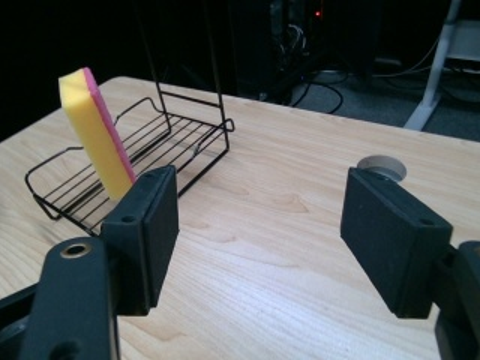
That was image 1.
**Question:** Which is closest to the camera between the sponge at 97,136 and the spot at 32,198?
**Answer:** The sponge at 97,136.

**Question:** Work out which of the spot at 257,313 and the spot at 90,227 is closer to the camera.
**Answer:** The spot at 257,313.

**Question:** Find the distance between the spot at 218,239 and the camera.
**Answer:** 0.314 m.

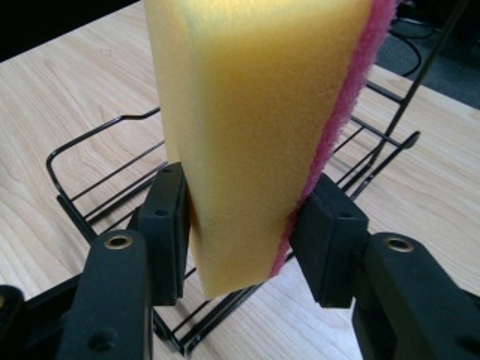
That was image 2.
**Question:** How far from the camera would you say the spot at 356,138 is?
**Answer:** 0.282 m.

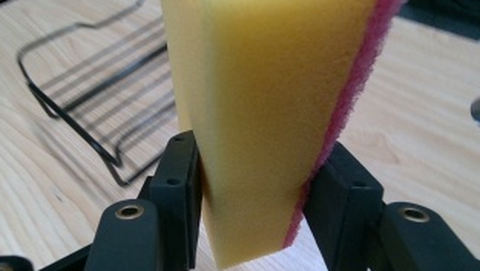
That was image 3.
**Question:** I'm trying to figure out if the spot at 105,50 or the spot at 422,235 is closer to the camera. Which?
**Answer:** The spot at 422,235.

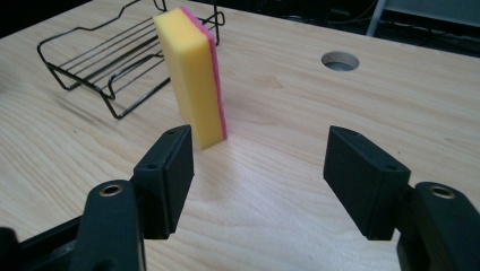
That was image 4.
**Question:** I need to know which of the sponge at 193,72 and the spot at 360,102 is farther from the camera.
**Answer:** The spot at 360,102.

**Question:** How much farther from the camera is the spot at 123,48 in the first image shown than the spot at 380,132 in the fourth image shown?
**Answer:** 0.874 m.

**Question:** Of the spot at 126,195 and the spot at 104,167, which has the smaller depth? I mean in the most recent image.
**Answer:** The spot at 126,195.

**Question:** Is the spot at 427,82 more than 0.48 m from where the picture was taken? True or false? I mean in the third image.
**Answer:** False.

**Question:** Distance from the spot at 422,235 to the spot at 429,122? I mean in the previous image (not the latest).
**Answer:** 0.231 m.

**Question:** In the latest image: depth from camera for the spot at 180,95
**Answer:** 0.231 m.

